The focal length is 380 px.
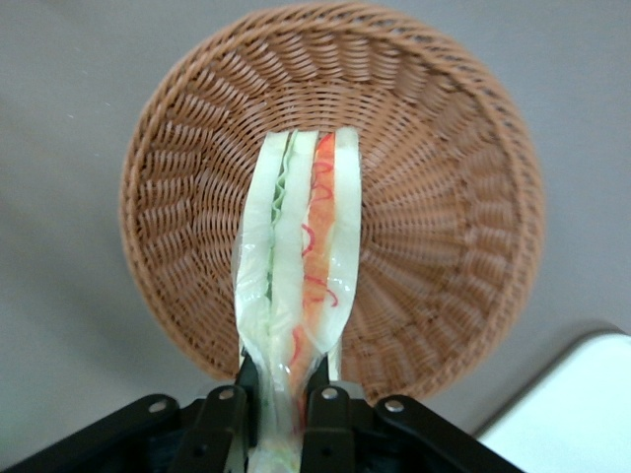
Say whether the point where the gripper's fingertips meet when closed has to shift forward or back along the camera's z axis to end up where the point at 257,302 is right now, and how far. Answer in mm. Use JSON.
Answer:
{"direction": "back", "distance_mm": 25}

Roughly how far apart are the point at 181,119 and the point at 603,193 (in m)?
0.315

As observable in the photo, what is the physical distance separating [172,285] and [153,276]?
17 millimetres

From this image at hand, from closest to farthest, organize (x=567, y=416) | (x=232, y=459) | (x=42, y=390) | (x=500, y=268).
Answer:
(x=232, y=459), (x=500, y=268), (x=567, y=416), (x=42, y=390)

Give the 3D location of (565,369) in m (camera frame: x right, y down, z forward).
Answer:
(0.210, 0.108, 0.323)

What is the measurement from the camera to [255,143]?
0.296 metres

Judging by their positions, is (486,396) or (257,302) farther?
(486,396)

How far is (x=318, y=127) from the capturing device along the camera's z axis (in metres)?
0.285

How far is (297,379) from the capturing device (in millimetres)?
130

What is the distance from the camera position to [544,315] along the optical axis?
1.038 ft

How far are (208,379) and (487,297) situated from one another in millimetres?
266

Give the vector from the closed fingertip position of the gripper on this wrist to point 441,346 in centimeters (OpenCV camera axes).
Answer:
(10.5, 2.7, 12.5)

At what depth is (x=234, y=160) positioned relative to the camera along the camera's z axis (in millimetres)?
299

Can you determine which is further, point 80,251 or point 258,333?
point 80,251

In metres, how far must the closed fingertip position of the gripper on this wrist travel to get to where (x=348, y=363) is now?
0.169

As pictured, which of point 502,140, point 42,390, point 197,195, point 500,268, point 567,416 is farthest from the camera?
point 42,390

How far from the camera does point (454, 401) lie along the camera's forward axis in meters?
0.347

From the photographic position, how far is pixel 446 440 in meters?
0.094

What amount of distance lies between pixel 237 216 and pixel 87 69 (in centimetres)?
16.9

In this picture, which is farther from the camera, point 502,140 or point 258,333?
point 502,140

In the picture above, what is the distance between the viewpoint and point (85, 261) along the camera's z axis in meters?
0.353

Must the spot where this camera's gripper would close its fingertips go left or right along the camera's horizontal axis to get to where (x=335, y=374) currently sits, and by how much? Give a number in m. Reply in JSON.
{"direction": "right", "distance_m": 0.019}

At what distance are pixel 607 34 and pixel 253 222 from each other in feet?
0.926

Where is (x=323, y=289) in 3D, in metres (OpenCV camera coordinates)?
(0.002, 0.018, 0.141)

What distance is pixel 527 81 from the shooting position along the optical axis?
27.3cm

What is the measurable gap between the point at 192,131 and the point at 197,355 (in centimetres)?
17.2

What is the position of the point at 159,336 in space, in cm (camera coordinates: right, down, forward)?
(-15.2, 9.1, 36.5)
